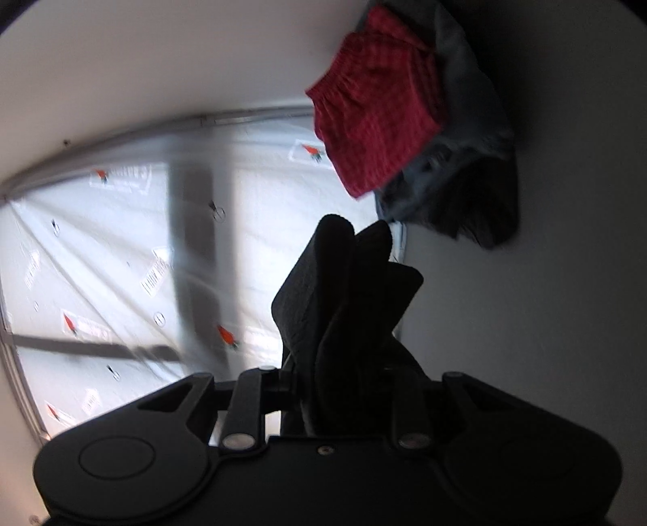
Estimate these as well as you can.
Query: I'm trying to tell which is farther from the camera, pixel [589, 248] or pixel [199, 413]. Tell me briefly.
Result: Pixel [589, 248] is more distant.
Query: Give me the range from the camera to pixel [207, 295]. Roughly is fine. Tell me briefly.
Result: The depth is 68 centimetres.
Query: Find which of pixel [163, 239] and pixel [527, 330] lies farther from the camera. Tell me briefly.
Result: The farther one is pixel [163, 239].
